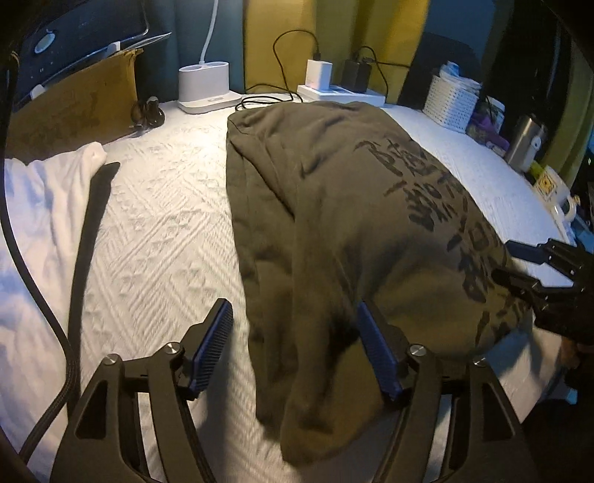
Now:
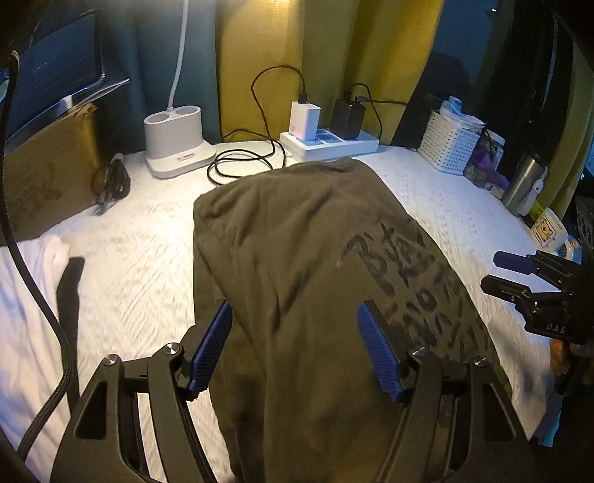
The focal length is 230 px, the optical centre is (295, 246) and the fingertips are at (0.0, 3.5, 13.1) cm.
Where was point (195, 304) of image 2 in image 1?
[227, 177]
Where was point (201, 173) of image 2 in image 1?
[229, 110]
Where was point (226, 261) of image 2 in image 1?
[256, 147]
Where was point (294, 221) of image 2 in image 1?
[314, 127]
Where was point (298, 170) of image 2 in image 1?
[315, 104]
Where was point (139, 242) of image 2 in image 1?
[175, 148]
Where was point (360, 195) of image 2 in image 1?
[369, 123]
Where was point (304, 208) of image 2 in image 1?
[322, 121]
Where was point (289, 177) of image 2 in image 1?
[308, 105]
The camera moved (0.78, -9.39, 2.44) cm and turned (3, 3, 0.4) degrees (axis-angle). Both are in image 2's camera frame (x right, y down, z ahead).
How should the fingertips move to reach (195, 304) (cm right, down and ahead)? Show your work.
Match in image 1: (227, 177)
Lens distortion: too large to triangulate
Depth by eye ≈ 15.8 cm
Right of the camera ≈ -7.5 cm
Down from the camera ≈ 4.4 cm
From the fingertips = (right, down, depth) - fingertips = (-7.5, 4.4, 15.8) - (0.0, 3.5, 13.1) = (-7.5, 0.9, 2.7) cm
Would the fingertips close on that exact spot? no
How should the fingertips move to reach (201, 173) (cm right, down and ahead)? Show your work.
Match in image 1: (229, 110)
Lens distortion: too large to triangulate
Depth by eye ≈ 27.7 cm
Right of the camera ≈ -12.6 cm
Down from the camera ≈ -9.7 cm
From the fingertips = (right, down, depth) - fingertips = (-12.6, -9.7, 27.7) - (0.0, 3.5, 13.1) = (-12.6, -13.2, 14.6) cm
Would the fingertips close on that exact spot? no
